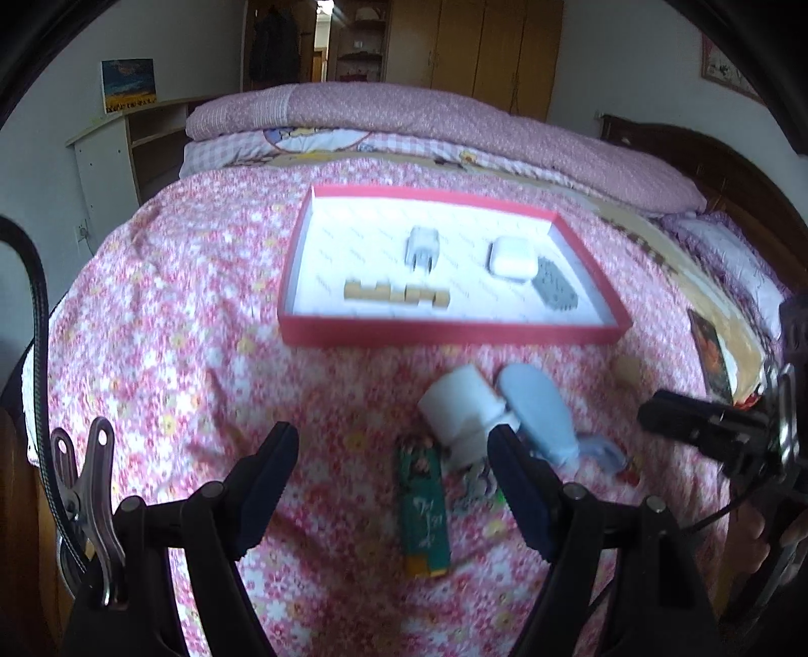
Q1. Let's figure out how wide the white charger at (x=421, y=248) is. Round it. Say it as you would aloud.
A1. one inch

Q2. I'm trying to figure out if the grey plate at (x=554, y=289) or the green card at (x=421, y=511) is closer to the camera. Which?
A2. the green card

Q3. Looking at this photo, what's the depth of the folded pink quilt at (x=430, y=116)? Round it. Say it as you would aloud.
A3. twenty-five inches

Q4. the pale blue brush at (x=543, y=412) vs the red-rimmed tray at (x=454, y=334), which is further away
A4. the red-rimmed tray

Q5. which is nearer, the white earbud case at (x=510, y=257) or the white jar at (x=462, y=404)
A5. the white jar

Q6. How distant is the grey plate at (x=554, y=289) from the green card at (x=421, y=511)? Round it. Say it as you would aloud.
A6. nine inches

